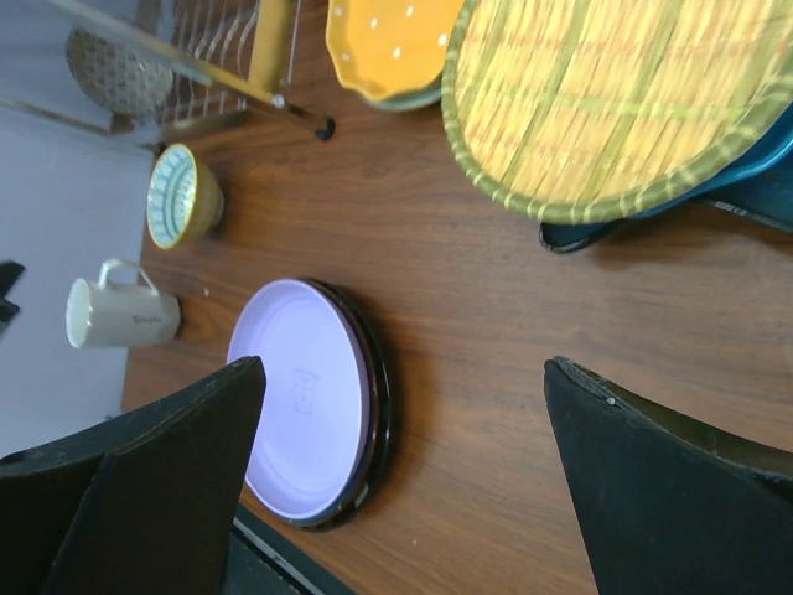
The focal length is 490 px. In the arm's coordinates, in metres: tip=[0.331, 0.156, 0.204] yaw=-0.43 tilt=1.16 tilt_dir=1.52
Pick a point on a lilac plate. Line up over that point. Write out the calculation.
Lilac plate: pixel (312, 430)
Going straight down, the gripper lands at: (608, 368)
Offset right in the picture ≈ -0.251 m
Offset up in the picture ≈ -0.053 m
Picture right, in the arm's axes = (cos(yaw), sin(yaw)) = (cos(-0.43), sin(-0.43)) = (0.909, -0.417)
Picture up, in the arm's axes = (-sin(yaw), cos(yaw)) = (0.417, 0.909)
Move = offset right × picture right + offset up × picture up = -0.251 × (0.909, -0.417) + (-0.053) × (0.417, 0.909) = (-0.250, 0.056) m
Goal = tip + move = (0.331, 0.156) + (-0.250, 0.056) = (0.081, 0.212) m
Distance to move = √((-0.250)² + 0.056²) = 0.256 m
Lined up before moving (within 0.02 m)? 0.256 ≥ 0.02, so no
